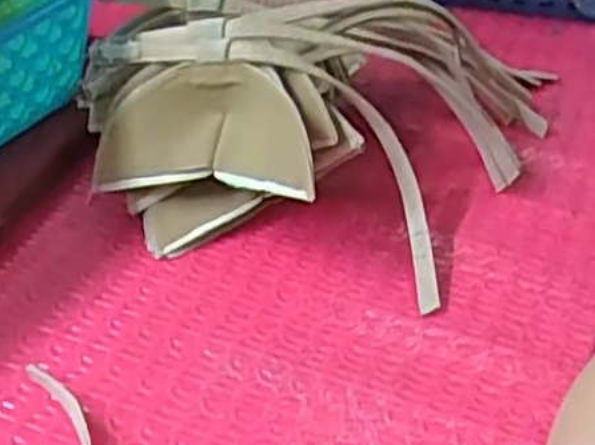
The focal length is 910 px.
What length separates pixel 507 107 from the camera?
60.3cm

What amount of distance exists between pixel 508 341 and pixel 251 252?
146 mm

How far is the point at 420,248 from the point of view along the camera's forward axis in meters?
0.485

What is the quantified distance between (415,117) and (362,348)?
0.692 ft

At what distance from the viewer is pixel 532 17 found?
0.715m

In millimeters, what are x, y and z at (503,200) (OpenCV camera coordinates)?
(124, -13, 544)

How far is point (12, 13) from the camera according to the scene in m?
0.460

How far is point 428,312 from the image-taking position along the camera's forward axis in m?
0.466

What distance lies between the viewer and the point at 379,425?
410mm

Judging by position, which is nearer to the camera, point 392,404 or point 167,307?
point 392,404

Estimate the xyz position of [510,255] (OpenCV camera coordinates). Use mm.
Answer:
(119, 18, 503)

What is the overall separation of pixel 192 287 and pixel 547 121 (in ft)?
0.911

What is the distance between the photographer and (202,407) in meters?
0.417

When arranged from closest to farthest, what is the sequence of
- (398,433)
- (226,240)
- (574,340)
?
(398,433)
(574,340)
(226,240)

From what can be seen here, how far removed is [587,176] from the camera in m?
0.562

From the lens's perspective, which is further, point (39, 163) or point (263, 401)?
point (39, 163)

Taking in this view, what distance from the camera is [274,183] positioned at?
46.5cm

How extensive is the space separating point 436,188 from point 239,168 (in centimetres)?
13.5

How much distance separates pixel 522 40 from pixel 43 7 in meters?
0.367

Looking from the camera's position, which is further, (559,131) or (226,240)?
(559,131)

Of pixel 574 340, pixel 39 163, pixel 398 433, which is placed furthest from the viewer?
pixel 39 163

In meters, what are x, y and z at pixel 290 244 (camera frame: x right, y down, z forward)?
(-0.004, 0.012, 0.506)

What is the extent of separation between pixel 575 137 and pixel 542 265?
13.4 cm
